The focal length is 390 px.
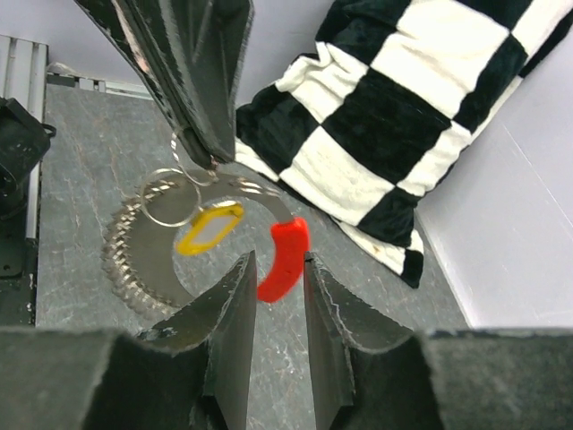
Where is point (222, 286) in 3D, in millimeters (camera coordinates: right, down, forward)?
(-18, 20, 107)

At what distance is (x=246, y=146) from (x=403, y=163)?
0.890 ft

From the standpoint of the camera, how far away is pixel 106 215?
521mm

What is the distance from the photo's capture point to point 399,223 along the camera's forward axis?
2.300 ft

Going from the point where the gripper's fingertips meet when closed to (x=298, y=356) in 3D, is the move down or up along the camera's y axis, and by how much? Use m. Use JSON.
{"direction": "down", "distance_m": 0.181}

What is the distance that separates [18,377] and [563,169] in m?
0.78

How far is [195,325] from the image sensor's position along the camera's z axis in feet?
0.26

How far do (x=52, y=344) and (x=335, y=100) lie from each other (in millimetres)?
625

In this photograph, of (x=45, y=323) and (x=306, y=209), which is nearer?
(x=45, y=323)

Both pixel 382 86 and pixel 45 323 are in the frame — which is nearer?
pixel 45 323

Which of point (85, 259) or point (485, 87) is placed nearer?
point (85, 259)

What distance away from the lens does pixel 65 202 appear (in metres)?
0.50

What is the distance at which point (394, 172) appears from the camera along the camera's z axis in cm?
62.7

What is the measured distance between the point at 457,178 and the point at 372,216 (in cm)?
25.2

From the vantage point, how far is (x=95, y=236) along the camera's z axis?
498 mm

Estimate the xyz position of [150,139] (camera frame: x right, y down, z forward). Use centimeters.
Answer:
(-22.0, -12.3, 62.5)

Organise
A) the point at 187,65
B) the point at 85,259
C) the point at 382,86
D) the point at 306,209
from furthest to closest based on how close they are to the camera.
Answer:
the point at 306,209 > the point at 382,86 > the point at 85,259 > the point at 187,65

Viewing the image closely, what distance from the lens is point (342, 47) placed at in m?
0.61

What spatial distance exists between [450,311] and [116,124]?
2.221 ft

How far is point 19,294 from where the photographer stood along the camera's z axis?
1.388ft

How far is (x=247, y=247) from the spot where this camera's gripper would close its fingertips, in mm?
453

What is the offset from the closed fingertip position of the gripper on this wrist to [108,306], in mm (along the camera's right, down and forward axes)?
(-210, 93, 310)

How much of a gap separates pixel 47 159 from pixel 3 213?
11.5cm

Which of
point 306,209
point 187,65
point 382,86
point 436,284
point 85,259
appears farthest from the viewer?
point 436,284

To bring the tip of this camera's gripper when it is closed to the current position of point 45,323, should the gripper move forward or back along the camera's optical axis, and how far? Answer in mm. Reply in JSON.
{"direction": "forward", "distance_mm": 271}

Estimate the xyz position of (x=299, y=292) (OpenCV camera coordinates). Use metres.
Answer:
(0.020, 0.119, 0.597)

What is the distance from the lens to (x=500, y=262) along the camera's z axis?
721 millimetres
